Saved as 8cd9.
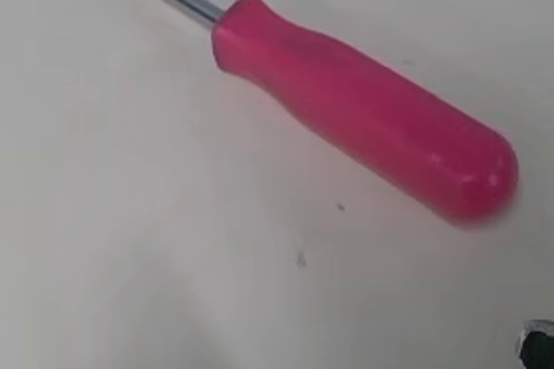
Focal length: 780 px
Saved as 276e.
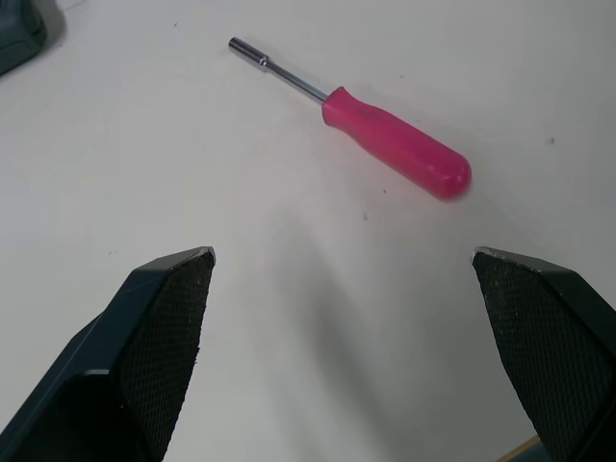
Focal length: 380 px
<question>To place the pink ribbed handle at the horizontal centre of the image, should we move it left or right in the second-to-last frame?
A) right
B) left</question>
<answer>B) left</answer>
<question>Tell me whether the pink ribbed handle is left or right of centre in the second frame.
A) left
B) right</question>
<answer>B) right</answer>
